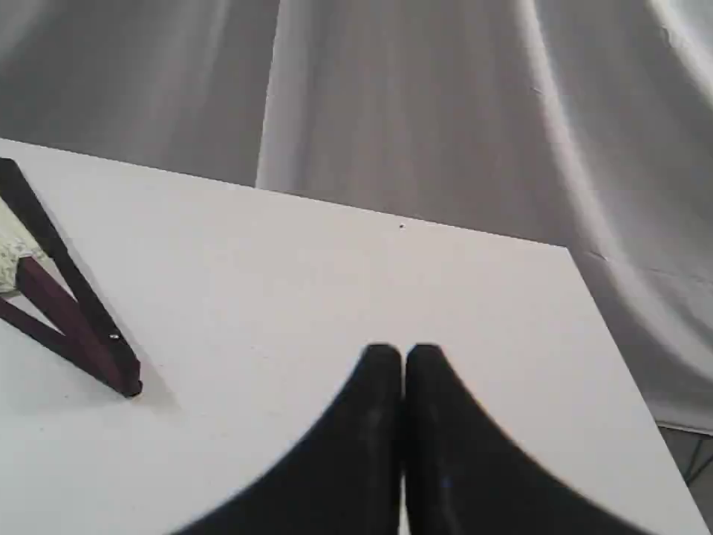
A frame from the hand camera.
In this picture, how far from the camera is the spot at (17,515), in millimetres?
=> Around 329mm.
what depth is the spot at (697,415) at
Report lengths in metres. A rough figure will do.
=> Roughly 1.63m.
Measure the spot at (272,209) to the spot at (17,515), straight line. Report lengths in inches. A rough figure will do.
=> My estimate is 15in.
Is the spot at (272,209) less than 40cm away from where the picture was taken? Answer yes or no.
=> no
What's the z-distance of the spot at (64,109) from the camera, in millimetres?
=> That's 1413mm.
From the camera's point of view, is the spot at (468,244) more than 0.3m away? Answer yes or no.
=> yes
